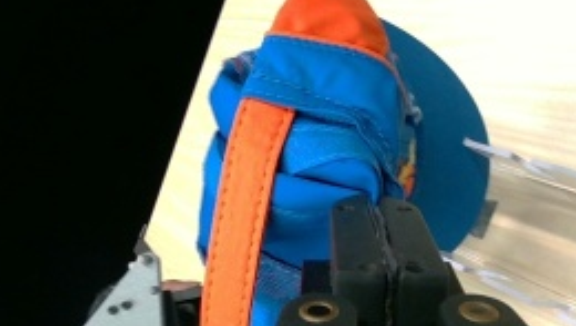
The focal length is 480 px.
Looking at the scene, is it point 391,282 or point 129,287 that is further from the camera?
point 129,287

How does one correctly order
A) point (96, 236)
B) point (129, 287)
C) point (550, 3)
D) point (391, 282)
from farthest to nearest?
point (96, 236) > point (550, 3) > point (129, 287) > point (391, 282)

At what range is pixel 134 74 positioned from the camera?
121.6cm

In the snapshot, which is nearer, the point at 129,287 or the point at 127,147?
the point at 129,287

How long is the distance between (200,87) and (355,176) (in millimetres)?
495

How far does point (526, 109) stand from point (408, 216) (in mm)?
240

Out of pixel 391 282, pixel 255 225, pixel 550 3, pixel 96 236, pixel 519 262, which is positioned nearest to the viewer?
pixel 391 282

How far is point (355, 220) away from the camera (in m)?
0.101

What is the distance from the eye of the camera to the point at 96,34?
1134 millimetres

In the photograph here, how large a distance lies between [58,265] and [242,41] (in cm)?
97.1

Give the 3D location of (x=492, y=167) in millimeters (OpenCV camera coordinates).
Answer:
(136, 3, 310)

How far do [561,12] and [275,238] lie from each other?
0.875 ft

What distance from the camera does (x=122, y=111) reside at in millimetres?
1229

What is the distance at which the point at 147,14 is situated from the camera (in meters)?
1.187

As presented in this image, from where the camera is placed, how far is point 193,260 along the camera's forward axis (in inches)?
20.97

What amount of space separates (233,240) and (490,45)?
0.270 m

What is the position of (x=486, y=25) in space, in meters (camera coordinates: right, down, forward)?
(0.142, -0.098, 0.341)

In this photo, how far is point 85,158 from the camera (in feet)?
3.980

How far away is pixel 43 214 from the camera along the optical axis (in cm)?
119.5

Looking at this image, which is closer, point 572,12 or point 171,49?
point 572,12

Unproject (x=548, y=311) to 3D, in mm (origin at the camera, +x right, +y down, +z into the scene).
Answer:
(154, 87, 266)

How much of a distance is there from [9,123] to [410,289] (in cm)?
118.3

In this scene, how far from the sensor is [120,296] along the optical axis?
235 mm
